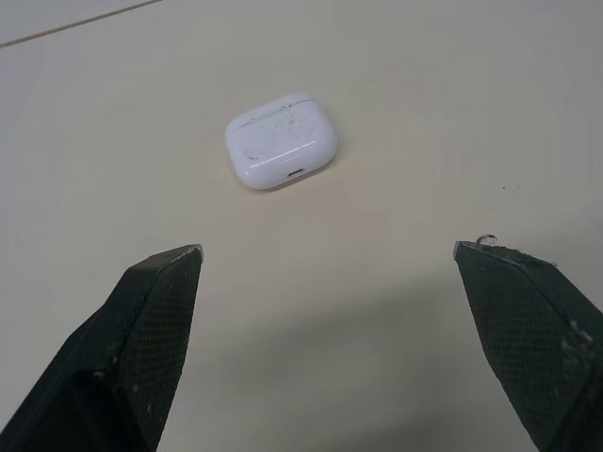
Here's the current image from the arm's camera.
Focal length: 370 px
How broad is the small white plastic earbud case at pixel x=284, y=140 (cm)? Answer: It's about 4.9 cm across.
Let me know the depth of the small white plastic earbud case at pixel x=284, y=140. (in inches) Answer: 6.7 in or so.
